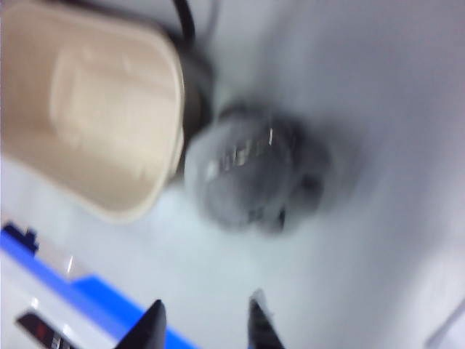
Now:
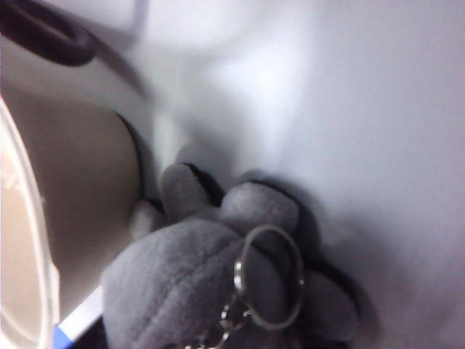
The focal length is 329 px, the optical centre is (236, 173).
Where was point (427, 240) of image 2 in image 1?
[350, 122]
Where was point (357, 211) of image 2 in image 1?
[321, 114]
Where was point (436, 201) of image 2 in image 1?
[353, 103]
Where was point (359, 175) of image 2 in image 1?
[322, 97]
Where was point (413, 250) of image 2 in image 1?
[345, 128]
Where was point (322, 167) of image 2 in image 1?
[305, 96]
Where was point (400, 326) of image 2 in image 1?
[341, 168]
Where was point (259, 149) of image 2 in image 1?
[273, 91]
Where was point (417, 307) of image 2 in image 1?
[348, 156]
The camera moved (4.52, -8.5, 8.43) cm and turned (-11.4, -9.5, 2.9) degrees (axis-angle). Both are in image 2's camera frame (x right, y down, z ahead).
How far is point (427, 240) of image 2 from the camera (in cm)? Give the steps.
In image 1: (350, 122)
Lens distortion: small
Corrected for the turn = (350, 122) rotated by (11.4, 9.5, -2.9) degrees = (420, 37)
Disparity in y = 37 - 240 = -203 px
Pixels from centre = 37 - 173 = -136 px
Depth = (focal length * move down - pixels from centre * move ahead) / disparity = (329 * (-8.5) - (-136) * 8.43) / (-203) = (-2796.5 - (-1146.48)) / (-203) = -1650.02 / (-203) = 8.1 cm
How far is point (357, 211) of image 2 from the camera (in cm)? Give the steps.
In image 1: (321, 114)
Lens distortion: small
Corrected for the turn = (321, 114) rotated by (11.4, 9.5, -2.9) degrees = (385, 30)
Disparity in y = 30 - 211 = -181 px
Pixels from centre = 30 - 173 = -143 px
Depth = (focal length * move down - pixels from centre * move ahead) / disparity = (329 * (-8.5) - (-143) * 8.43) / (-181) = (-2796.5 - (-1205.49)) / (-181) = -1591.01 / (-181) = 8.8 cm
